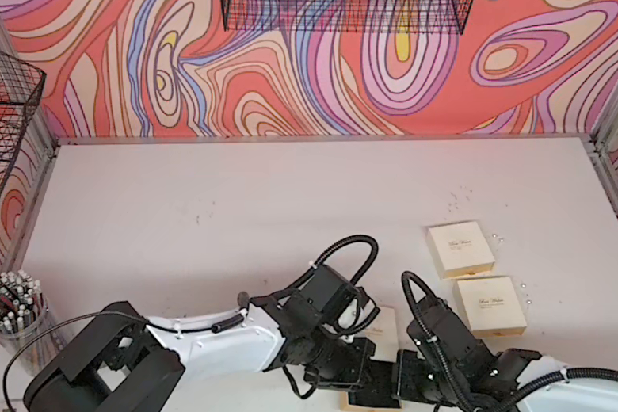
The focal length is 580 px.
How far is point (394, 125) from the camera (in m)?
1.244
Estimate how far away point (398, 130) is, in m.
1.255
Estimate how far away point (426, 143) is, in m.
1.220
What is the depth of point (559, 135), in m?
1.265
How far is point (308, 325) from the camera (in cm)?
72.1
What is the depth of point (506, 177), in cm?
117.2
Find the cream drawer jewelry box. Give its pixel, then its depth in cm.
(461, 248), 101.6 cm
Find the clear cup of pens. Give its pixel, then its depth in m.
(14, 307), 0.775 m
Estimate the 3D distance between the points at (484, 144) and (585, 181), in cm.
21.2
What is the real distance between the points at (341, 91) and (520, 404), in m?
0.728
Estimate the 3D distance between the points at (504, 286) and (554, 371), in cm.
37.4
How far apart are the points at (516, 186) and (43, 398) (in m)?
0.939
